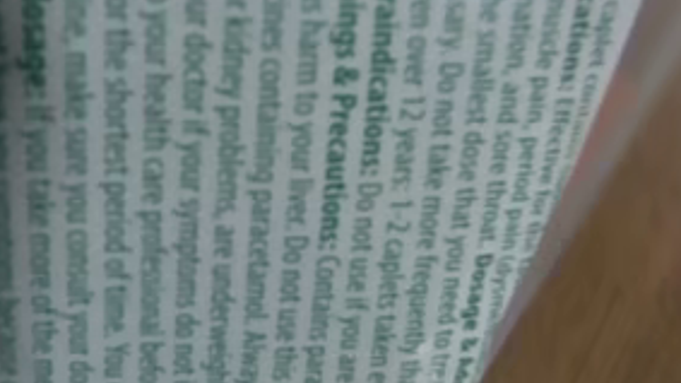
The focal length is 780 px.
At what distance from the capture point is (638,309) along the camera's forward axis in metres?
0.28

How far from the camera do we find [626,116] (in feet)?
0.90

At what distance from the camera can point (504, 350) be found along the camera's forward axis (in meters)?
0.28

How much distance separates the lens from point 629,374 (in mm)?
285

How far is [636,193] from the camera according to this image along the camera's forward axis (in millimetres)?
278

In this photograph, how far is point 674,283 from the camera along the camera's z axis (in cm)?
28.4

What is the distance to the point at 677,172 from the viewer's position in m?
0.28
